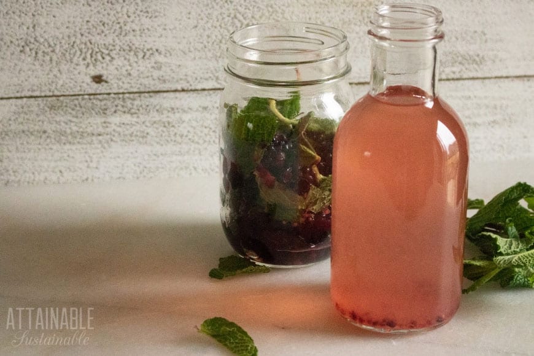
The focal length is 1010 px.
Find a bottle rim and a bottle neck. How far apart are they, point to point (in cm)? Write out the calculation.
Bottle rim: pixel (407, 23), depth ≈ 53.8 cm
Bottle neck: pixel (404, 49), depth ≈ 54.6 cm
Gap in the image plane ≈ 1.3 cm
Depth gap = 54.6 − 53.8 = 0.8 cm
Total distance = √(gap in the image plane² + depth gap²) = √(1.3² + 0.8²) = 1.5 cm
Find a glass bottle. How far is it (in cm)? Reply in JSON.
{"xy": [399, 185], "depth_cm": 54.2}
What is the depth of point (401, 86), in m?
0.557
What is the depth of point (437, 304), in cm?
56.6
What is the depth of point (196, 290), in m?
0.624
